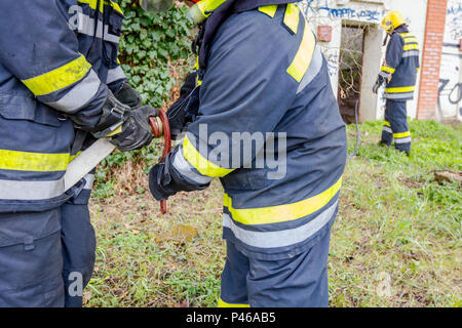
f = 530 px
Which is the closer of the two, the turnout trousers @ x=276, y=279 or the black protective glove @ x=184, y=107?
turnout trousers
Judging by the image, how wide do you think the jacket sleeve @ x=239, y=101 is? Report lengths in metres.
0.214
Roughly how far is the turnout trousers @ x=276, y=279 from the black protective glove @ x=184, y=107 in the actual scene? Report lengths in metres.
0.635
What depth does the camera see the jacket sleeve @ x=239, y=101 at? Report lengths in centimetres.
131.7
